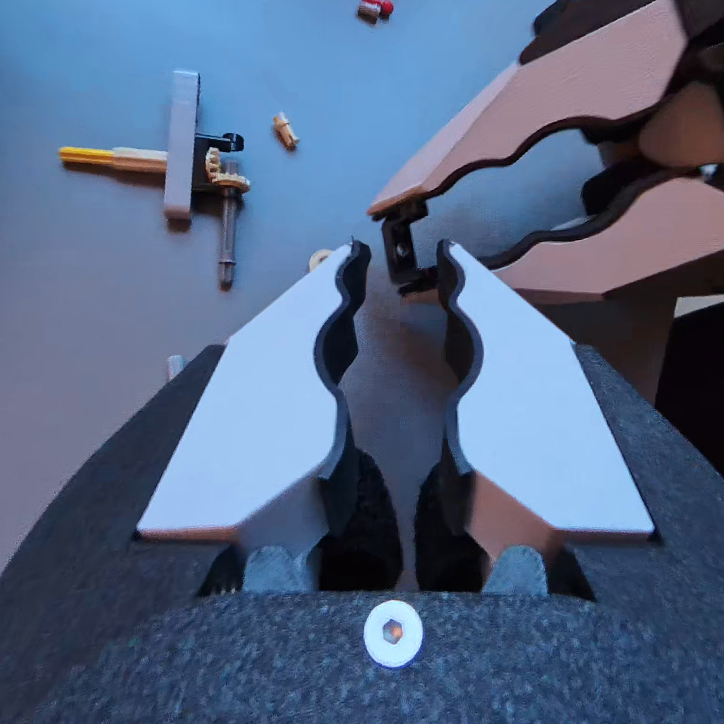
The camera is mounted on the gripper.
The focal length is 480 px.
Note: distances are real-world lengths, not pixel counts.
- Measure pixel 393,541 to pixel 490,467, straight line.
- Roughly 101 millimetres.
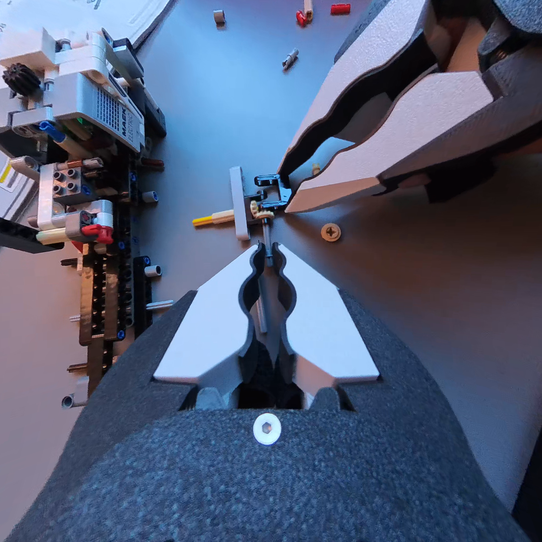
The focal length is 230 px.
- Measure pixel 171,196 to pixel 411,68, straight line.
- Roughly 158 millimetres.
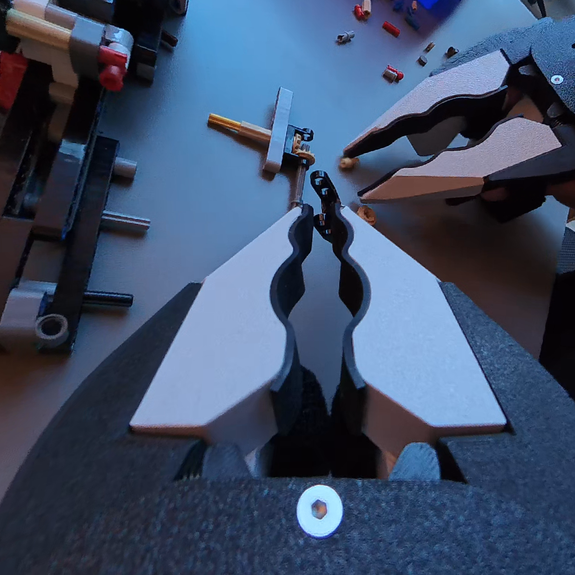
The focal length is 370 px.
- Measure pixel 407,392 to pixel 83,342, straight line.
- Roughly 116 millimetres.
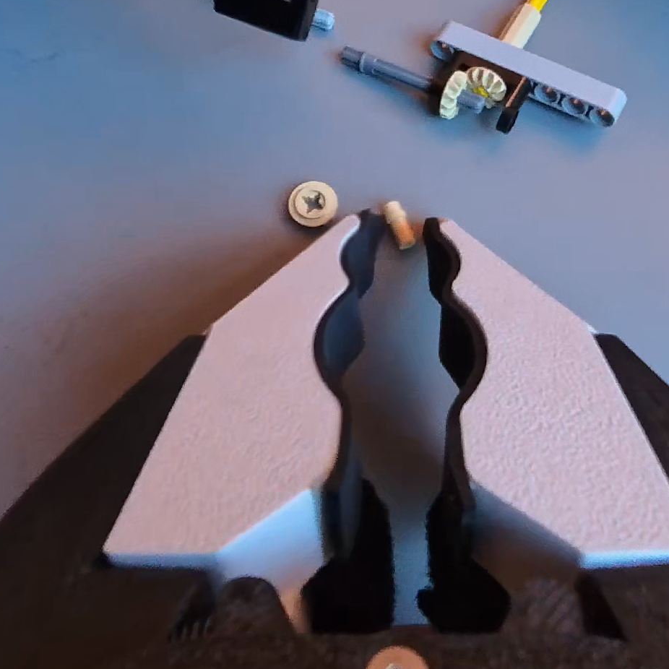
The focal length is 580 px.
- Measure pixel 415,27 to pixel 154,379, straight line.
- Roughly 130 millimetres.
